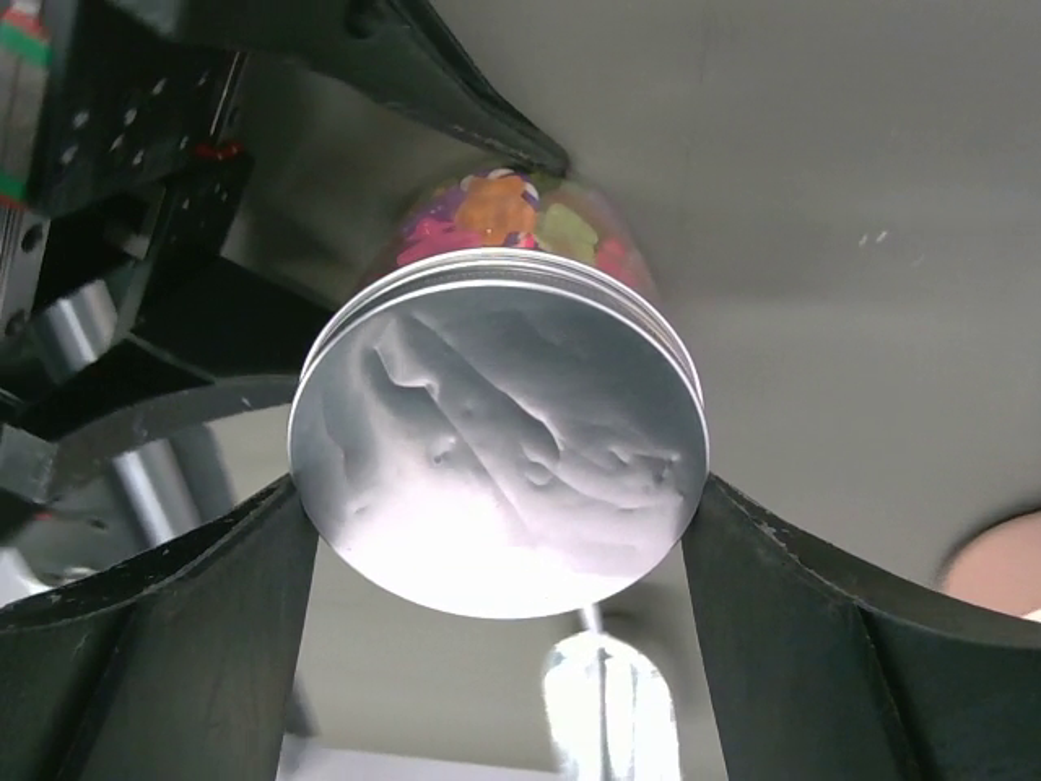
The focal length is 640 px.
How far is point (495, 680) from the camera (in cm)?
34.2
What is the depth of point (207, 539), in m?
0.097
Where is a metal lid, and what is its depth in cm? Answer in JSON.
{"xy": [500, 443], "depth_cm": 12.1}
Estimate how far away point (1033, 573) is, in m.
0.219
